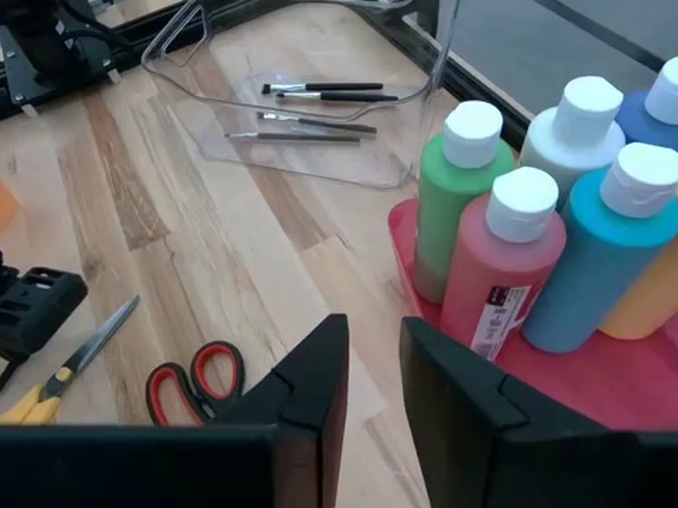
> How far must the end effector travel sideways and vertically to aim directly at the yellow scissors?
The move is 0.230 m to the left and 0.167 m down.
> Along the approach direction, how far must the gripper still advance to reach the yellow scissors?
Estimated 0.178 m.
